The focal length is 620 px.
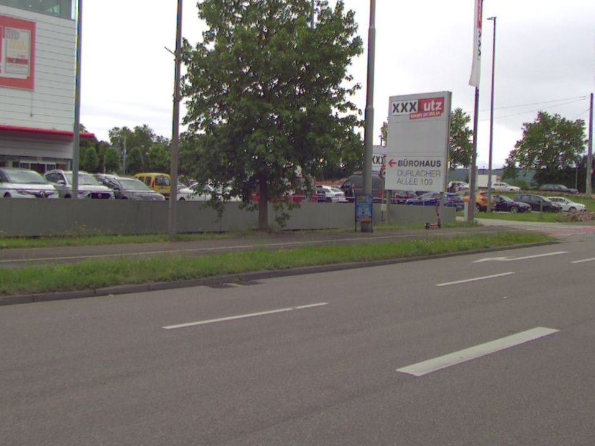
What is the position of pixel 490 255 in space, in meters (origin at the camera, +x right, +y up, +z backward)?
(5.05, -0.80, -17.15)

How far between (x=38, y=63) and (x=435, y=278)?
7151 cm

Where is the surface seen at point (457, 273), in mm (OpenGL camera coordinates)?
(3200, -975, -13140)

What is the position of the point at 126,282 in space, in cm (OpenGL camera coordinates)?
(-286, -95, -1009)

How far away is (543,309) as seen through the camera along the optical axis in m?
8.90

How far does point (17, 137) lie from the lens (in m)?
70.4

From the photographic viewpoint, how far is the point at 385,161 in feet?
106

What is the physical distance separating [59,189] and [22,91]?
179ft

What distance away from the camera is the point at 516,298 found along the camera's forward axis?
9.82m

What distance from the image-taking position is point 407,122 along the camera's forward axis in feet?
93.7

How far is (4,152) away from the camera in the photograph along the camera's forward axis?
6947cm

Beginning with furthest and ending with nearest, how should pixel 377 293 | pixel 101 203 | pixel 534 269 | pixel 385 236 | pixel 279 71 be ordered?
pixel 101 203 → pixel 385 236 → pixel 279 71 → pixel 534 269 → pixel 377 293

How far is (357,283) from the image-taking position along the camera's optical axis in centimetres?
1147

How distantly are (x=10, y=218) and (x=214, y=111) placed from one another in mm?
7649

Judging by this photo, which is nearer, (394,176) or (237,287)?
(237,287)

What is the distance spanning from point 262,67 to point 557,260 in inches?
359

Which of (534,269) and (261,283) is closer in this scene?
(261,283)

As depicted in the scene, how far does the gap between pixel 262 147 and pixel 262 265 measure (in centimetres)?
587

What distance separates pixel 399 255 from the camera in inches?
617

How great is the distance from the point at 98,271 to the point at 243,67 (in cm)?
993

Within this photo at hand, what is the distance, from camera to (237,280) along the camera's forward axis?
1146 centimetres

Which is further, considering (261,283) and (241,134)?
(241,134)

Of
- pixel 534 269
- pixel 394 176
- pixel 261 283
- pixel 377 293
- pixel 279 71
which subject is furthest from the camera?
pixel 394 176
